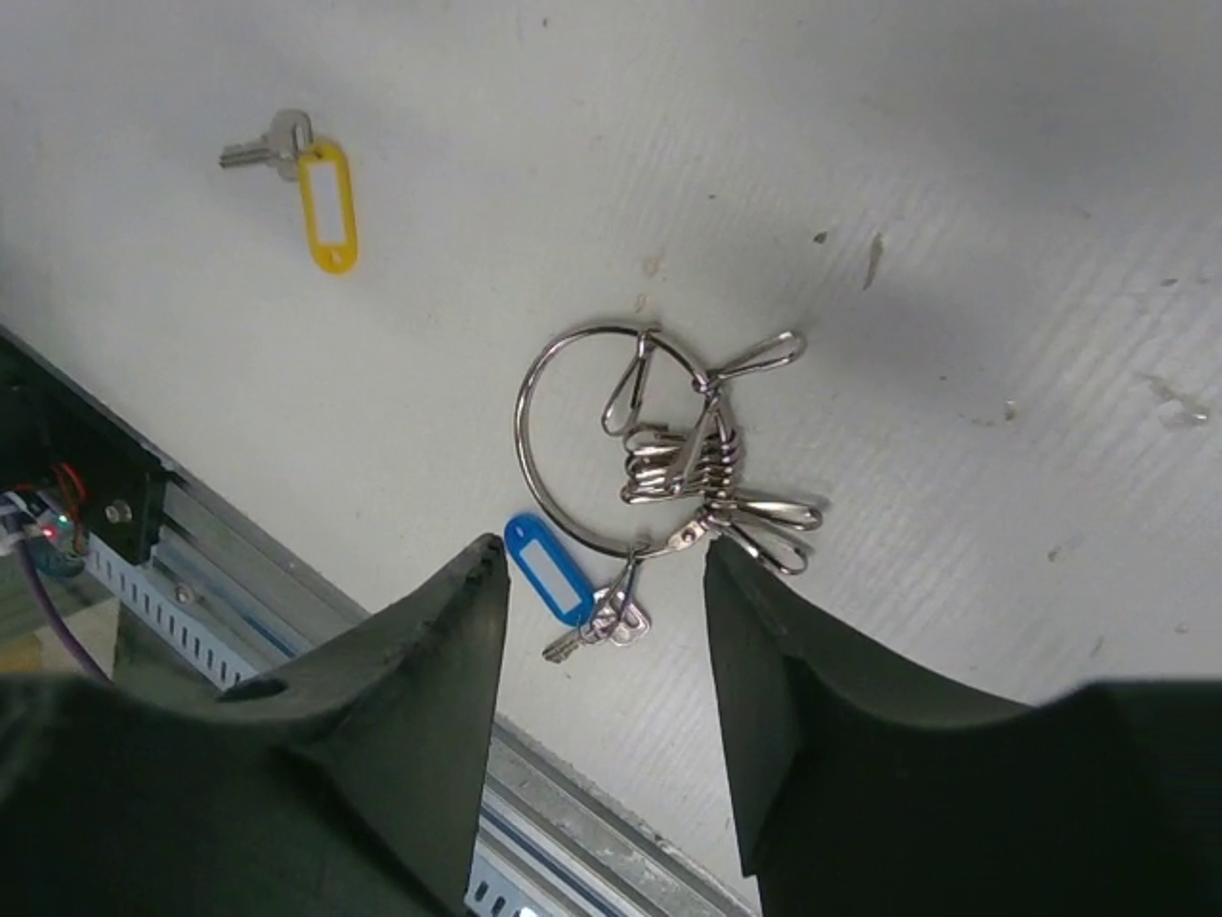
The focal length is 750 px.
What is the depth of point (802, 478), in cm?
23.5
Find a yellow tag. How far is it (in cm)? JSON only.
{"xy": [325, 163], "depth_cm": 28.1}
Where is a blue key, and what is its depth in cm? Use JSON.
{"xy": [531, 543], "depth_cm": 28.6}
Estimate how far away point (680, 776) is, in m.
0.290
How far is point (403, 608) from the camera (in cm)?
10.1
